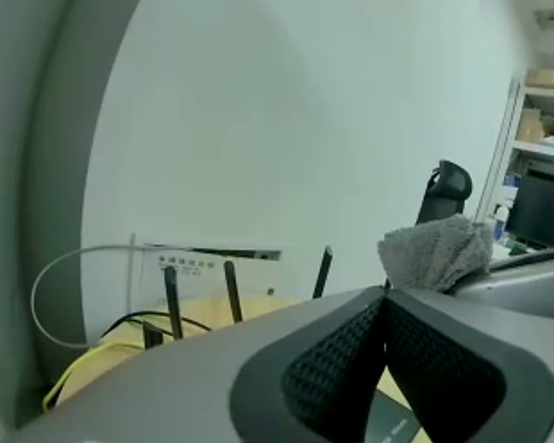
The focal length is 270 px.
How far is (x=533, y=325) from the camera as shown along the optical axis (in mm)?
57

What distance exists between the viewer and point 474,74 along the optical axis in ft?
3.39

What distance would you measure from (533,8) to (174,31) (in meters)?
2.68

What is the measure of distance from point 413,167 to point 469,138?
85.0 cm

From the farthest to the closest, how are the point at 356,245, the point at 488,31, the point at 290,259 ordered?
the point at 488,31, the point at 356,245, the point at 290,259

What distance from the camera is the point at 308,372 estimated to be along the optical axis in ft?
0.25

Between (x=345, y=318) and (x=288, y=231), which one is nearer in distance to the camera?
(x=345, y=318)

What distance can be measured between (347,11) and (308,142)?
317mm

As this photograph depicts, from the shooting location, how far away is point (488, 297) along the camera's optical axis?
3.49 inches

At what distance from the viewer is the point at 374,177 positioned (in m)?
0.70

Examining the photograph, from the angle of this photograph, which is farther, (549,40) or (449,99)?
(549,40)

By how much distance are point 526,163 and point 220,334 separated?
2.53m

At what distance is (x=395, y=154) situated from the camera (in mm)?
704

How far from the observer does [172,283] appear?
0.24 m

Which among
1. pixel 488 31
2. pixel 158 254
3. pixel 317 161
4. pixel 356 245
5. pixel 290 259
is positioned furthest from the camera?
pixel 488 31

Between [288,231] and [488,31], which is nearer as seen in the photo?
[288,231]

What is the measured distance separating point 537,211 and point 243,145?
155.0cm

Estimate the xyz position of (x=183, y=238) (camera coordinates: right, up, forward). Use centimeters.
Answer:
(-18.1, -3.5, 56.5)

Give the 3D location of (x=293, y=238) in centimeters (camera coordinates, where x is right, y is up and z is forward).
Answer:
(3.9, -4.1, 67.3)

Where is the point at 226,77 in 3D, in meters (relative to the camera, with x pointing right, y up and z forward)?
(-0.107, 0.251, 0.469)

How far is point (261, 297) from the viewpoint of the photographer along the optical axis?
0.63m

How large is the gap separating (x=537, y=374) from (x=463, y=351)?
0.067 ft

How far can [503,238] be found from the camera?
1231 mm
